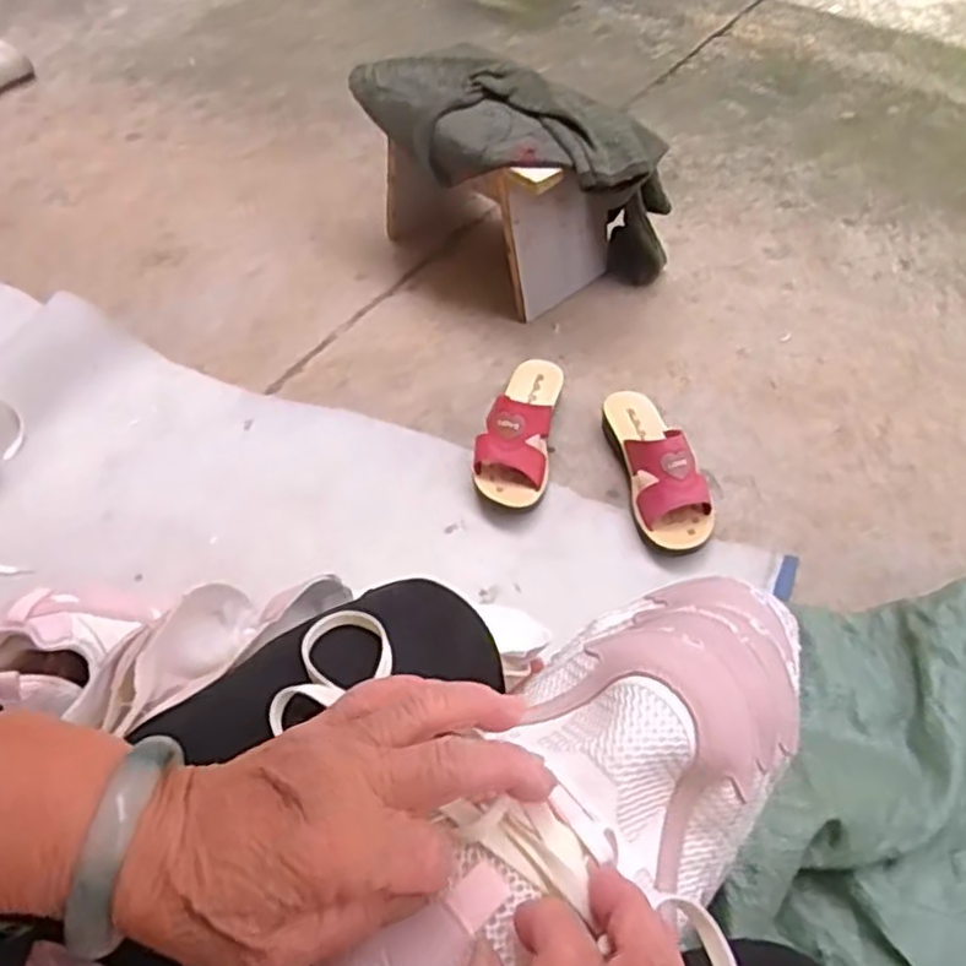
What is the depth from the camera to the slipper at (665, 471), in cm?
93.3
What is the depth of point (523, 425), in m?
0.934
